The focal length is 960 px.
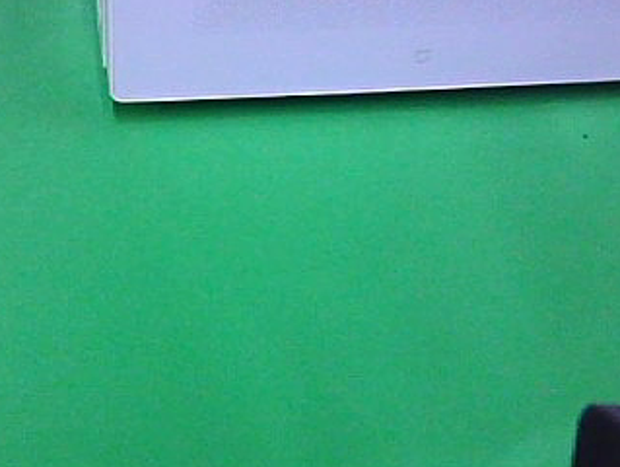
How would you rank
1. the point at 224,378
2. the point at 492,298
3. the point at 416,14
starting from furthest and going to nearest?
the point at 416,14
the point at 492,298
the point at 224,378

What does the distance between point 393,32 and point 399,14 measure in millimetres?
12

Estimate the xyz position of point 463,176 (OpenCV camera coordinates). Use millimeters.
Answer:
(86, -32, 558)

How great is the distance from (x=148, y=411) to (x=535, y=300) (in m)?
0.204

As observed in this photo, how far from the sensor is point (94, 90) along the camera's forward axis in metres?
0.569

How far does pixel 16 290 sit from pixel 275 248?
13.4cm

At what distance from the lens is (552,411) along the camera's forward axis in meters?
0.455

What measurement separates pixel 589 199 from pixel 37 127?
0.313 metres

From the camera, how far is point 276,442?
42.3 centimetres

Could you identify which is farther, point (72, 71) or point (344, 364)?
point (72, 71)

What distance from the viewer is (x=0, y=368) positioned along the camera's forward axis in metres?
0.429

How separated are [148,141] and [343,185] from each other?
0.373 feet

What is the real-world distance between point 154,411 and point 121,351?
0.121ft

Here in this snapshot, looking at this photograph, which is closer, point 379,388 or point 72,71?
point 379,388

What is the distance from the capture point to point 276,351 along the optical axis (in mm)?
457

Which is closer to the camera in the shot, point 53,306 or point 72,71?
point 53,306

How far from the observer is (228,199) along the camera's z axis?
521mm

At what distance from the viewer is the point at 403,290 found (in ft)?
1.618

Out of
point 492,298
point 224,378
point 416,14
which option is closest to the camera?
point 224,378

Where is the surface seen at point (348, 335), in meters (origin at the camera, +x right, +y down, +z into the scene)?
(0.018, 0.049, 0.469)

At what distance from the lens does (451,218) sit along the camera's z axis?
1.747 ft

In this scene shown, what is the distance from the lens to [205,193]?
0.522 metres

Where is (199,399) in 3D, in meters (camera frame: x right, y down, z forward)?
(-0.050, 0.076, 0.433)
